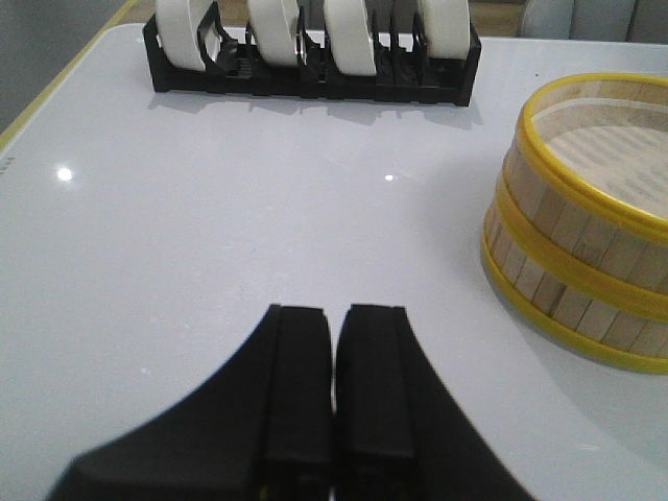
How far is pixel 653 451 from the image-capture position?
1.078 feet

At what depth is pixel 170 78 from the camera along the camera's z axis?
0.644 meters

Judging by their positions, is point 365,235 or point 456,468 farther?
point 365,235

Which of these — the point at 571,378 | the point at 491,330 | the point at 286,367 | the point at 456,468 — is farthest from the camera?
the point at 491,330

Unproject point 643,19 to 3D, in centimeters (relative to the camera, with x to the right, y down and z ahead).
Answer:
(56.8, -38.3, 94.8)

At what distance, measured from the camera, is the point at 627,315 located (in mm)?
344

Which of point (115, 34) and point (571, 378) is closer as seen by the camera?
point (571, 378)

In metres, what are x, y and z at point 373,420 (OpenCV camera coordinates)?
(0.006, 0.030, 0.079)

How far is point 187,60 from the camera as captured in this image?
0.626 metres

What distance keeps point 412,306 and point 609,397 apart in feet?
0.485

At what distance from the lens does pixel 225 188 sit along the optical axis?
51.1 cm

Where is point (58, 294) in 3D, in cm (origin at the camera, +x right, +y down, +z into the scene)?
(-21.5, 5.3, 40.3)

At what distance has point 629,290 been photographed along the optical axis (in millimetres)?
331

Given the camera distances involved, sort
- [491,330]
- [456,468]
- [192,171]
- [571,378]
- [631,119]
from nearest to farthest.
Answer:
[456,468] → [571,378] → [491,330] → [631,119] → [192,171]

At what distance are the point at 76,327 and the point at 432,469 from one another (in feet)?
1.231

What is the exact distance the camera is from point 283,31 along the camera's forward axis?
2.003 feet

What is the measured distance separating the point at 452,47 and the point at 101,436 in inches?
21.40

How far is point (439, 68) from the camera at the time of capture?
0.660 meters

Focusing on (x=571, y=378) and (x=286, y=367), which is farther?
(x=571, y=378)

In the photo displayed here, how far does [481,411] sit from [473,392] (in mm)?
14

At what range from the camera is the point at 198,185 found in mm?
513

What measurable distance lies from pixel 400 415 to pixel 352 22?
0.578 m

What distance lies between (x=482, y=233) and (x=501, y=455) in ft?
0.646
